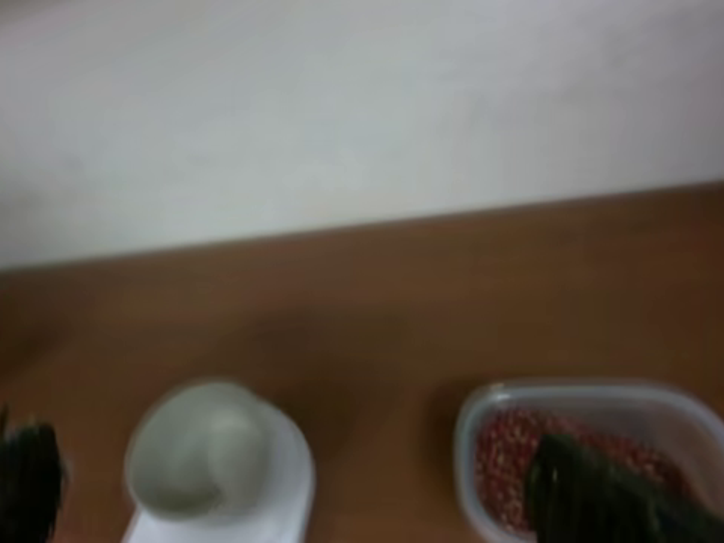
the scale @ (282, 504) from fingertips, gripper axes: Left by 15 mm, down by 258 mm, forward by 202 mm.
the bowl @ (638, 409) sideways correction: Right by 231 mm.
forward TCP travel left to the bowl @ (638, 409): 193 mm.
